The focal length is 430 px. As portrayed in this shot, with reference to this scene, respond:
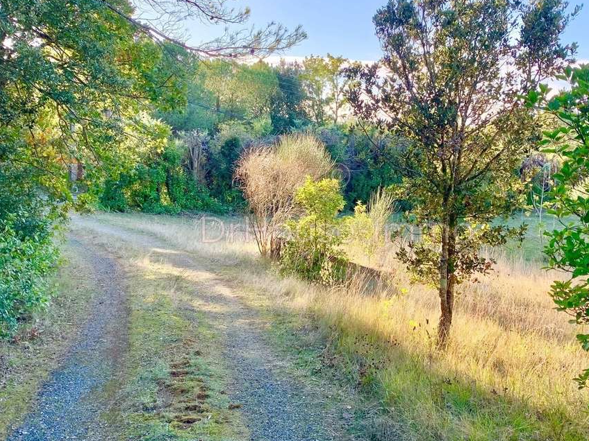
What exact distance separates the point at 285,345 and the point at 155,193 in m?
22.9

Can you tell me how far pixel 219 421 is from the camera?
422cm

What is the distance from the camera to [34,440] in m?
4.14

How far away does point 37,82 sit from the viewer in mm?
5596

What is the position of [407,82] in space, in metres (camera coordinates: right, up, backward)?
(1.43, 1.75, -5.20)

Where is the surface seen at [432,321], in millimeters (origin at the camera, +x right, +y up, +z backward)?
(2070, -1507, -6273)

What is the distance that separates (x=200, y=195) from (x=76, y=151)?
21.1m

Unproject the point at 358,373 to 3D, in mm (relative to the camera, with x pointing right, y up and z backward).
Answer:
(762, -1778, -5002)

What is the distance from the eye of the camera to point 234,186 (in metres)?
25.5

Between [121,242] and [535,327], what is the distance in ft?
41.9

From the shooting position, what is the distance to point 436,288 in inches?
216

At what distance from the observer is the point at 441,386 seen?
167 inches

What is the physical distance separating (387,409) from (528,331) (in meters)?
3.16

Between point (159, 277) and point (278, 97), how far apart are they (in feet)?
84.9

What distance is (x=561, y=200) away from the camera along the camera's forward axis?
245 centimetres

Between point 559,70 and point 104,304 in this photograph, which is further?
point 104,304

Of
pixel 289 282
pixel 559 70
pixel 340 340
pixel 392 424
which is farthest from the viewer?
pixel 289 282

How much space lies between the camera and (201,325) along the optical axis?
7.10 meters

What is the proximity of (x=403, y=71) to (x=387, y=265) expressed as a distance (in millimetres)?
6091

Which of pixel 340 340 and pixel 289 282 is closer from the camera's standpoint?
pixel 340 340

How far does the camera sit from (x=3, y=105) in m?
6.66

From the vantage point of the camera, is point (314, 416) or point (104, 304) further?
point (104, 304)

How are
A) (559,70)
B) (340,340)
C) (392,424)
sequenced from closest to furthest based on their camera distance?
(392,424), (559,70), (340,340)
